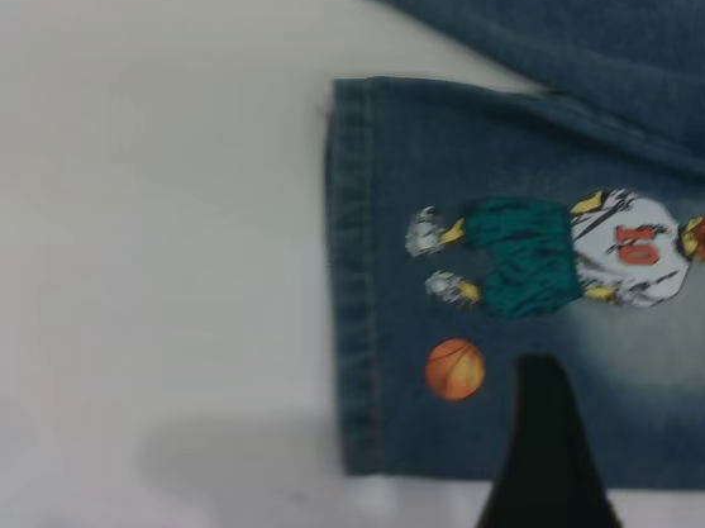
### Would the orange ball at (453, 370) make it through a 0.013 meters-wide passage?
no

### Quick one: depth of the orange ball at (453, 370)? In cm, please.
36.3

